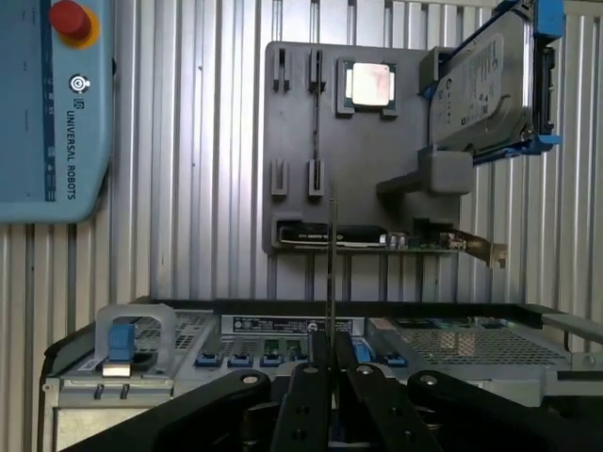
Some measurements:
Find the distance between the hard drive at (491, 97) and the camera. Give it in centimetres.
The camera is 28cm from the hard drive at (491, 97).
